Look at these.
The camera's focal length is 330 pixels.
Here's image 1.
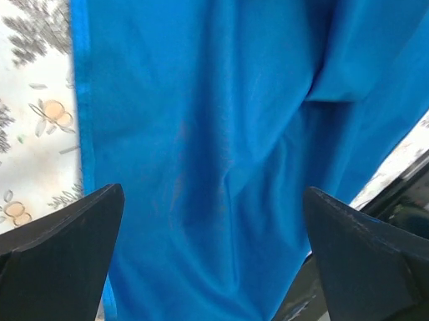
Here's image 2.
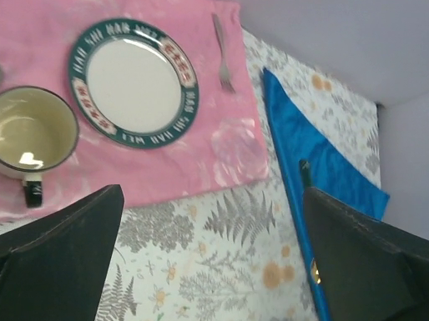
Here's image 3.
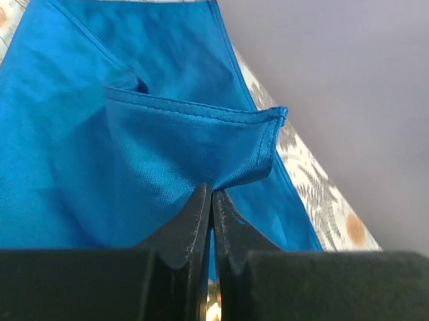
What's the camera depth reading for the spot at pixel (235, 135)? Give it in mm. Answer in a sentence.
The spot at pixel (235, 135) sits about 139 millimeters away.
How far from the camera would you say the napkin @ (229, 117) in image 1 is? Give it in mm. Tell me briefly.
Estimated at 207 millimeters.
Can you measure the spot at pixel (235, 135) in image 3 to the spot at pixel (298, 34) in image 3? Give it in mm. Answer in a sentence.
It comes to 288 millimeters.
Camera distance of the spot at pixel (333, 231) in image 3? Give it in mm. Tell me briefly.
Roughly 389 millimeters from the viewpoint.
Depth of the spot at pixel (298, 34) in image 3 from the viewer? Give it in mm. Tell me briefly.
About 376 millimeters from the camera.
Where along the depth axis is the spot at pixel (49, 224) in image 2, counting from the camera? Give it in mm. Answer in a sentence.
That's 95 millimeters.
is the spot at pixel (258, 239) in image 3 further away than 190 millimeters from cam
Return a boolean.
false
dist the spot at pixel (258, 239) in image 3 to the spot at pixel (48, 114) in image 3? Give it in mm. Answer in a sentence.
The distance is about 188 millimeters.
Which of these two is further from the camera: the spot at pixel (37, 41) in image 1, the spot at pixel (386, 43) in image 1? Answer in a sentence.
The spot at pixel (386, 43) in image 1 is the farther one.
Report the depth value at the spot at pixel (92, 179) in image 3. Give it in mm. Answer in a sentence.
I'd say 218 millimeters.
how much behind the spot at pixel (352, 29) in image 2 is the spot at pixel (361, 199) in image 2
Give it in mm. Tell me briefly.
Approximately 115 millimeters.
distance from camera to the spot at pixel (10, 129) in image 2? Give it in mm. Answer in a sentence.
The camera is 375 millimeters from the spot at pixel (10, 129) in image 2.
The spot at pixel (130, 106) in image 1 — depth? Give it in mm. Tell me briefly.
Around 197 millimeters.
